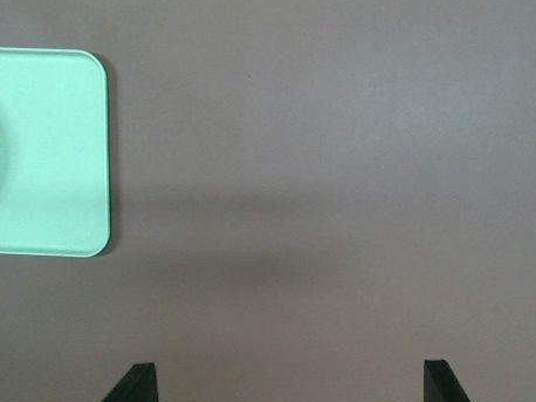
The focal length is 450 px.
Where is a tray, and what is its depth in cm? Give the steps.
Pixel: (33, 196)
Endpoints: (26, 49), (26, 253)
Size in pixels = 253 − 49 = 204 px
Actual size ≈ 26.5 cm
Distance = focal length × actual size ÷ size in pixels = 450 × 26.5 ÷ 204 = 58.5 cm
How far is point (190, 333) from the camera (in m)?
0.62
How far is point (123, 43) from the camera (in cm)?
56.7
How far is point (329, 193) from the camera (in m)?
0.58
